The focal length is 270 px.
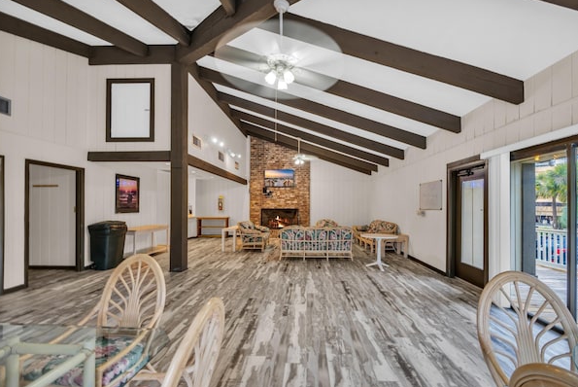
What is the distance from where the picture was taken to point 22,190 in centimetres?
426

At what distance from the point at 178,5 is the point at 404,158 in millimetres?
5834

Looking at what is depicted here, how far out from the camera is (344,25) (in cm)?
328

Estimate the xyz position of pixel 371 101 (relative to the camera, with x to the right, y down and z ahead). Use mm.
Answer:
(1376, -1521, 4511)

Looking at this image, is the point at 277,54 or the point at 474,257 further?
the point at 474,257

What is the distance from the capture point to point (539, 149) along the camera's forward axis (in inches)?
117

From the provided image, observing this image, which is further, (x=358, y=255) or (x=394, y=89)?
(x=358, y=255)

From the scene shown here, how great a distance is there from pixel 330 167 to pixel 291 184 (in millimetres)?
1703

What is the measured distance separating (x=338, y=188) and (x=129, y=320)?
970 centimetres

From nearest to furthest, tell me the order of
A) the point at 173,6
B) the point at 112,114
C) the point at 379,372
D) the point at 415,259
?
the point at 379,372 < the point at 173,6 < the point at 112,114 < the point at 415,259

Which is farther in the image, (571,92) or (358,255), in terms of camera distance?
(358,255)

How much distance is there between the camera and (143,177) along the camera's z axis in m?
6.82

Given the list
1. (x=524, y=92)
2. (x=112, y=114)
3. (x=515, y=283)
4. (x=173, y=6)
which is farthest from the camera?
(x=112, y=114)

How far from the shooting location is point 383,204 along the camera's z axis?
29.3 ft

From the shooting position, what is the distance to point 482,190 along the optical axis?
420 centimetres

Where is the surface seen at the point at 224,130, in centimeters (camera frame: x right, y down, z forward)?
(-190, -187, 825)

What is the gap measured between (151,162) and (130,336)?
4.57 meters

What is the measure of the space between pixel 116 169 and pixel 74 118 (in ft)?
4.13

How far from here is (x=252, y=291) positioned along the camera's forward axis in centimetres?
404

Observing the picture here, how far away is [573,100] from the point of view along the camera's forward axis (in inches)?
99.8

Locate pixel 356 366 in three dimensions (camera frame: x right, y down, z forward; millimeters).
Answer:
(533, 1363, 2132)

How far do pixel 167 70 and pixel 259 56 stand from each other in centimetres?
184

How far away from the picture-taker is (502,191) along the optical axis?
3.47 m
